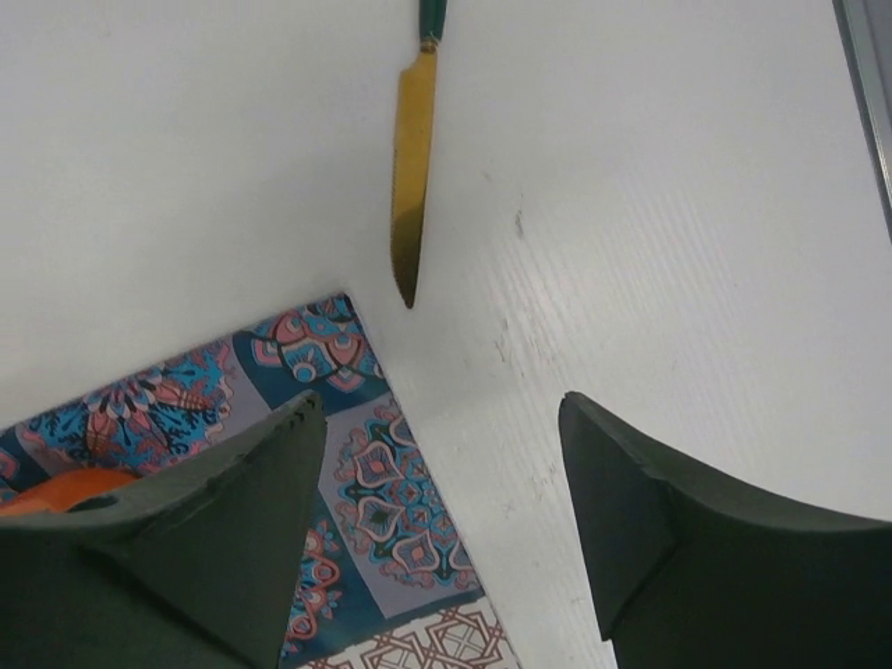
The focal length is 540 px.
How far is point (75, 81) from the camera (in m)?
0.23
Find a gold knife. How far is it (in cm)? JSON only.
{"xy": [411, 167], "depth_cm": 24.1}
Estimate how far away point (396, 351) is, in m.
0.26
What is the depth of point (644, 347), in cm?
26.3
